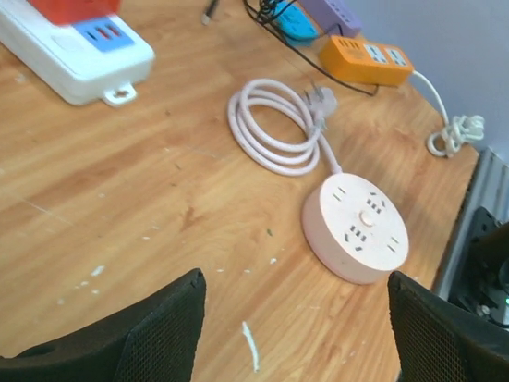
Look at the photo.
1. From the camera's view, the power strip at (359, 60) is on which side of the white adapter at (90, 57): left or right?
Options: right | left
right
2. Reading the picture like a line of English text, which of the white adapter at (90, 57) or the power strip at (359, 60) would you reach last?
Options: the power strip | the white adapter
the power strip
